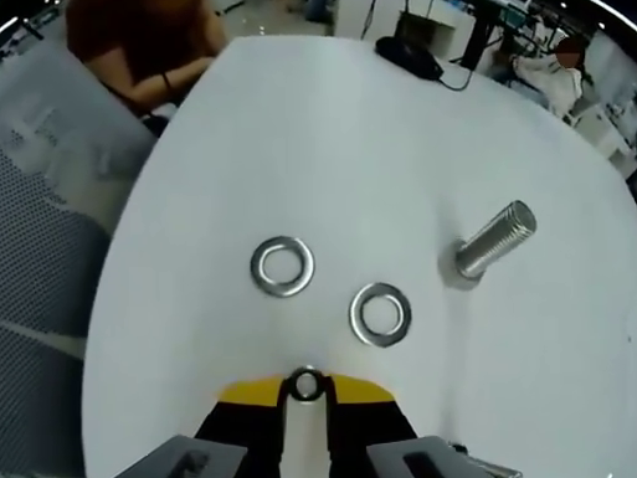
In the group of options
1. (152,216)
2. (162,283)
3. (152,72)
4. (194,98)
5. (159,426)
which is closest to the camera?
(159,426)

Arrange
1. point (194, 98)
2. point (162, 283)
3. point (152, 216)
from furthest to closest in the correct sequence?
point (194, 98), point (152, 216), point (162, 283)

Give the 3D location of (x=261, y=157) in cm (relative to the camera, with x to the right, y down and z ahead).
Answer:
(-4.2, -6.2, 18.8)

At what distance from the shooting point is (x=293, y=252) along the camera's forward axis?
152 millimetres

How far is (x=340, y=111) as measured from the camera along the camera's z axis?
0.736ft

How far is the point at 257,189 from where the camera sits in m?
0.173

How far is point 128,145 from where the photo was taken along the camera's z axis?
0.196 metres

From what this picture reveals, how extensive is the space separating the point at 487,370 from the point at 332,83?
29.2 centimetres

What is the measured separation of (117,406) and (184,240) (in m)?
0.115

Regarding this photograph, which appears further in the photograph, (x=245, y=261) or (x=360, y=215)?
(x=360, y=215)

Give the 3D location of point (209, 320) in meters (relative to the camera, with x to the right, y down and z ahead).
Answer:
(-0.059, 0.044, 0.129)

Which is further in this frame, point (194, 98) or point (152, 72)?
point (152, 72)

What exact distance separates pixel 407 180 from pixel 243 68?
0.239 meters

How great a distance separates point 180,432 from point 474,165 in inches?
11.79

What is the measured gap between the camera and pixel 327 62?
28.2 centimetres

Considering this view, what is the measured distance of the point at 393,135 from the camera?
0.698ft

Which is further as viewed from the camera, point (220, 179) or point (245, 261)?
point (220, 179)

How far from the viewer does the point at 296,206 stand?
0.168 metres

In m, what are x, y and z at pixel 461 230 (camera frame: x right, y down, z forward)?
(0.103, -0.008, 0.172)

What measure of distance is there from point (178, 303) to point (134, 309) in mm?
31

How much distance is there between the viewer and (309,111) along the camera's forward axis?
22.1 cm

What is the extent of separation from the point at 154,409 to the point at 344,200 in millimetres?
173

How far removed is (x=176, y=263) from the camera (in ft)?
0.468
